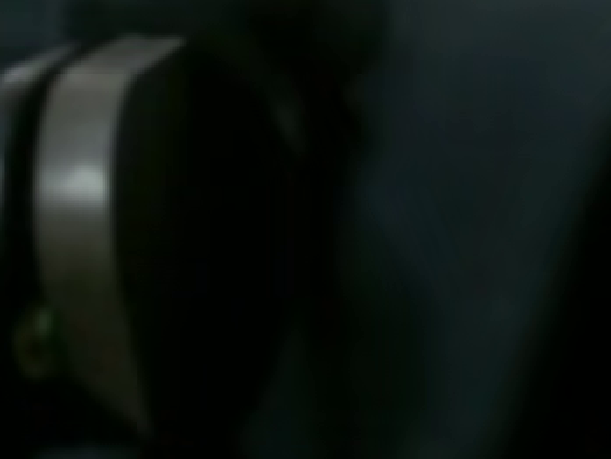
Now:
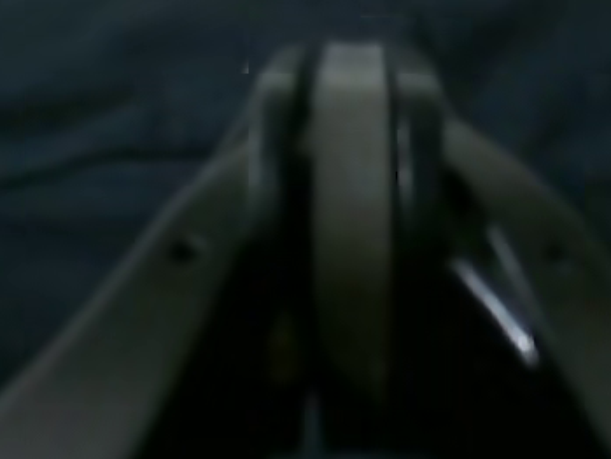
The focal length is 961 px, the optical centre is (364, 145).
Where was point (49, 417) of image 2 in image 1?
on the gripper
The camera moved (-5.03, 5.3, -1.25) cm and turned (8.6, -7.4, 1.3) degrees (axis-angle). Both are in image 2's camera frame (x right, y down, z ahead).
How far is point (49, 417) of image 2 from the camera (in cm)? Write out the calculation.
Same point in image 1: it moves with the camera, so can't triangulate
Depth by eye ~ 6.5 cm
